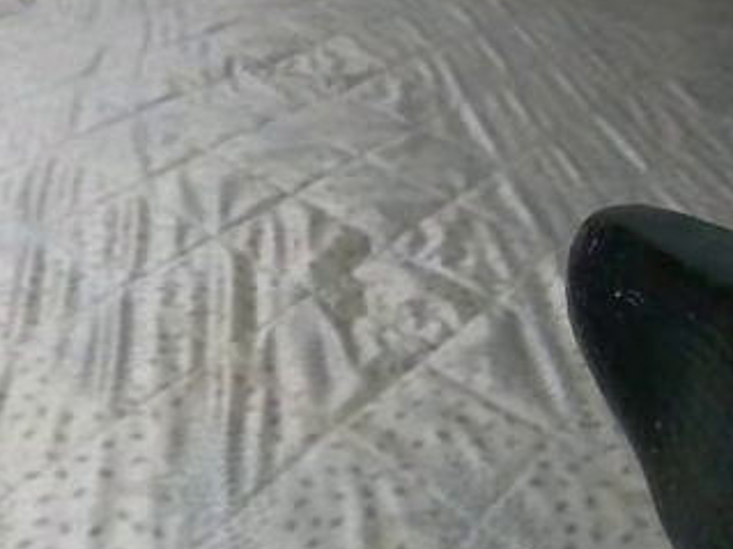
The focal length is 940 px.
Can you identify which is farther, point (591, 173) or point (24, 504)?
point (591, 173)

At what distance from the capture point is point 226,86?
937 millimetres

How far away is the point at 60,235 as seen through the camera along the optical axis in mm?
697

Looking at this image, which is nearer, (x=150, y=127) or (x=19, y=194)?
(x=19, y=194)

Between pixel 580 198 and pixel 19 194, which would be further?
pixel 580 198

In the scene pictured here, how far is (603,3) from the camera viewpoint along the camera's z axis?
130.2 cm

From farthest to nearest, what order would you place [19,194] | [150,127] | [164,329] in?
[150,127]
[19,194]
[164,329]

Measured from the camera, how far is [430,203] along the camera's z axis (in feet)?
2.698

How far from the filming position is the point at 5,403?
559mm

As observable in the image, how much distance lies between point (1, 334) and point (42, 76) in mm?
383

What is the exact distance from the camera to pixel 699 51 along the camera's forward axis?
120.9 cm

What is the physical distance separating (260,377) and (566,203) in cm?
36.8

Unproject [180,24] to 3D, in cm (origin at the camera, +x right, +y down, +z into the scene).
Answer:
(-21.6, -29.0, 104.2)

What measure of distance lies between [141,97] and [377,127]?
9.26 inches

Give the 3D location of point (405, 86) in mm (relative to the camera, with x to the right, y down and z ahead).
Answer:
(40, -202, 1000)

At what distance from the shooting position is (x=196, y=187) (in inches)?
30.81

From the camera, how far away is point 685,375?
88 millimetres

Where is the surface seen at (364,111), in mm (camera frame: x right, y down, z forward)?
(-4, -164, 937)

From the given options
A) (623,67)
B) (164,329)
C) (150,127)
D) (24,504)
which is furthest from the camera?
(623,67)

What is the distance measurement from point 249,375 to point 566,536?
211 mm

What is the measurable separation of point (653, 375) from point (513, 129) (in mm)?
883

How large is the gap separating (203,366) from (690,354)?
0.549 m

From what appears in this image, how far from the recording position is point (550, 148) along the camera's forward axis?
0.935 meters
